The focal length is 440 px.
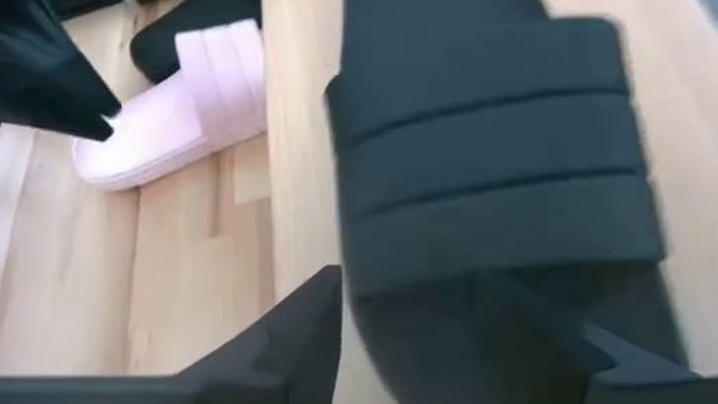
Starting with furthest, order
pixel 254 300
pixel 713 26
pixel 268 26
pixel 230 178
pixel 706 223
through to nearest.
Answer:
pixel 230 178 > pixel 254 300 > pixel 268 26 > pixel 713 26 > pixel 706 223

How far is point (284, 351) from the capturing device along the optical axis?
0.06 m

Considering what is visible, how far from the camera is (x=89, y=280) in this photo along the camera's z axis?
37.9cm

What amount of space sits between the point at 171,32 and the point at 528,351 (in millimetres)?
463

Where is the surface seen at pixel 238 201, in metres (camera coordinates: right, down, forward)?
(-0.101, 0.000, 0.375)

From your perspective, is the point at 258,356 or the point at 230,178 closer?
the point at 258,356

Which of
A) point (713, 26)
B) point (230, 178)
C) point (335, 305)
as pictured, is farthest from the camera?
point (230, 178)

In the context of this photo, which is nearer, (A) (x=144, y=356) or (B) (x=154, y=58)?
(A) (x=144, y=356)

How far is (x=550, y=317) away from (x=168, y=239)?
0.36 metres

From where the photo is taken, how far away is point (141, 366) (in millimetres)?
334

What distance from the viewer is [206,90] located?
357mm

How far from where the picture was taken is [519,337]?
7.8 centimetres

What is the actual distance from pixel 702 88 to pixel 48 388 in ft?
0.71

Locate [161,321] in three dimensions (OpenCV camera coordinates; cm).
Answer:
(-15.3, 9.3, 34.6)

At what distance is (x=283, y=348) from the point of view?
65 mm

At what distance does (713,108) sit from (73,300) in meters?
0.45

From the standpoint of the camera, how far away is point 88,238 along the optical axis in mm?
398

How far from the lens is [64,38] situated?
24.0cm

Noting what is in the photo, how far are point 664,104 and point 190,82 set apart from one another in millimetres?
320

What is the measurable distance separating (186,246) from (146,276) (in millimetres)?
40

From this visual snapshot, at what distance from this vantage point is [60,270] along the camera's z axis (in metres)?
0.39

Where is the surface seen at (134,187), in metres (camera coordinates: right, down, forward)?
(-0.206, -0.013, 0.410)

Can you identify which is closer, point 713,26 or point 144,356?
point 713,26
